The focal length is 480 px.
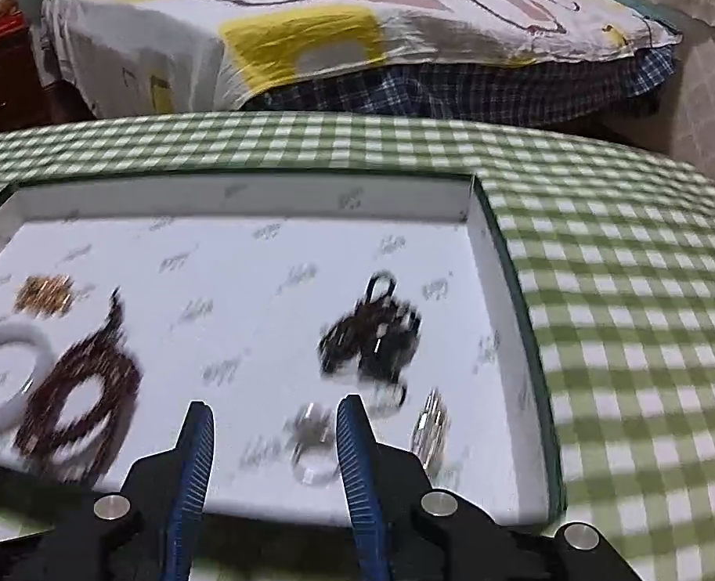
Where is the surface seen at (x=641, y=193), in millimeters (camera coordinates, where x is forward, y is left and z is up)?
(366, -255, 84)

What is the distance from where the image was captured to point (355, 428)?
0.10 m

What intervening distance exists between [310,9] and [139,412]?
0.54m

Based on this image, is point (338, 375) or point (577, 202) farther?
point (577, 202)

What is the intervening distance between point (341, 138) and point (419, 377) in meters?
0.28

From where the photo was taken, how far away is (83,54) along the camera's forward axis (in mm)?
1101

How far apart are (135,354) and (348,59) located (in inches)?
18.96

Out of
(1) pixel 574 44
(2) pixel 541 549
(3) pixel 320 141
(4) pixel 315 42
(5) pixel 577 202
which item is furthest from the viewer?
(1) pixel 574 44

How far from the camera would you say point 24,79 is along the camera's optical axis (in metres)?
1.57

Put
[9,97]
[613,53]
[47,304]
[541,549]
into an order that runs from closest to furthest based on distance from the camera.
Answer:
[541,549] → [47,304] → [613,53] → [9,97]

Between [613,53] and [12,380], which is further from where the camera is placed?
[613,53]

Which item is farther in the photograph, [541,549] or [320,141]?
[320,141]

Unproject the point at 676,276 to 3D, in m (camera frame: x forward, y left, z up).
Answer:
(0.278, -0.222, 0.010)

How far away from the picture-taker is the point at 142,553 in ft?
0.21

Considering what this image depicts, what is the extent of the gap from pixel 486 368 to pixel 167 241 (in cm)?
20.1

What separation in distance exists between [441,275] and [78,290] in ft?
0.68

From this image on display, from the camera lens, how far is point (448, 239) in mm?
289

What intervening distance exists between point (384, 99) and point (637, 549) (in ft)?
1.91

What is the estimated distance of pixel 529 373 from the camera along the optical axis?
0.599ft

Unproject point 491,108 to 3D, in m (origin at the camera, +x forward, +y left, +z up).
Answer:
(0.780, -0.243, 0.314)

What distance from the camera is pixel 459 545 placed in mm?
69

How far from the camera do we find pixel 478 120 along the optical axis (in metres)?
0.78

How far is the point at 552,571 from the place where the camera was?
67 millimetres
